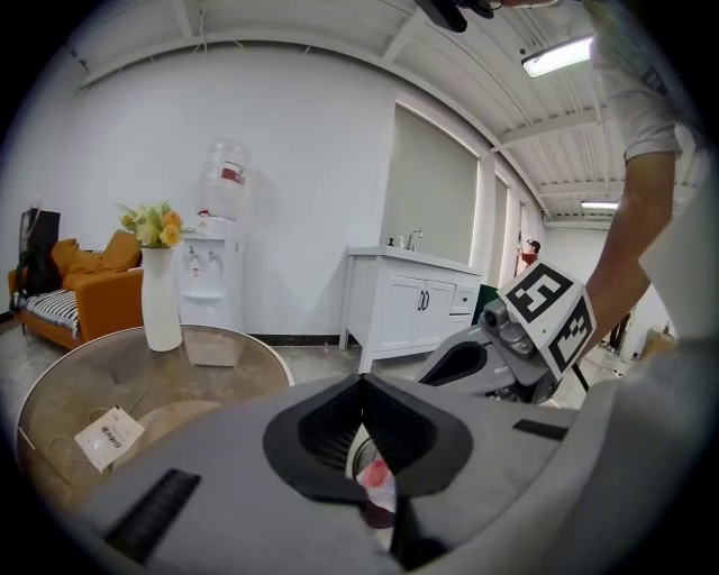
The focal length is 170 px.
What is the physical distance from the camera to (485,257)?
193.0 centimetres

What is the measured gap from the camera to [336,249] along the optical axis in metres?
1.27

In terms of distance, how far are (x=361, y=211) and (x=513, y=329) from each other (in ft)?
4.37

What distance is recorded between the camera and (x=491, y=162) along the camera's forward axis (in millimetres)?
1782

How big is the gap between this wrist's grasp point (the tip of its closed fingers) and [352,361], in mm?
1185

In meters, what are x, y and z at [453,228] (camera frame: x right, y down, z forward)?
(1.097, -0.696, 1.800)

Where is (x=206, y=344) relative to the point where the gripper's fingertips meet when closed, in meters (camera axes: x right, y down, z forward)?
(-0.428, 0.102, 0.246)

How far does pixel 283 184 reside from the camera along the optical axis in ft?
3.43

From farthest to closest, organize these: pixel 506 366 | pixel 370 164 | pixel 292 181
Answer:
pixel 370 164 → pixel 292 181 → pixel 506 366

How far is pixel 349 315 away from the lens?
50.07 inches

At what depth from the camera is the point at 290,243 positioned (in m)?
1.14

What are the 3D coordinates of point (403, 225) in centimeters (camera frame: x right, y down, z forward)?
(41.5, -59.3, 153.6)

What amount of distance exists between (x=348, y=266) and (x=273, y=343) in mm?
839

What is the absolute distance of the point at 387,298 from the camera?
925 millimetres

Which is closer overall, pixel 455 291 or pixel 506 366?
pixel 506 366

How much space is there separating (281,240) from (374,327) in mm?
864

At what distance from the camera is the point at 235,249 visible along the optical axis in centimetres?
83.6

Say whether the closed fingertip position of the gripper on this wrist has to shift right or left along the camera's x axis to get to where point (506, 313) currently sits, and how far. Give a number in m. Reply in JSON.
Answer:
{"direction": "right", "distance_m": 0.136}

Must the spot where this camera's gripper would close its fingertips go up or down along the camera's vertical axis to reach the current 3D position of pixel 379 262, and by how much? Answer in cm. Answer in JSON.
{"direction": "up", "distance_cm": 18.6}

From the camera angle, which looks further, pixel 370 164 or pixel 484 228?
pixel 484 228

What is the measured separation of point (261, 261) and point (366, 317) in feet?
2.71

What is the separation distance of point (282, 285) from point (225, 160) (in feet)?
2.91

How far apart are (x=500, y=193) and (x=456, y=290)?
2.51m

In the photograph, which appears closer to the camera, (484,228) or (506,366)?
(506,366)

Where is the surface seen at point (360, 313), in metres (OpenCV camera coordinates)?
(-0.001, 0.173, 1.089)

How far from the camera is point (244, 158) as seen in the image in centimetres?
75.1

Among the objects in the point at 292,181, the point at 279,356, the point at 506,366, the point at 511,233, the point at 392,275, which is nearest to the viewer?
the point at 506,366
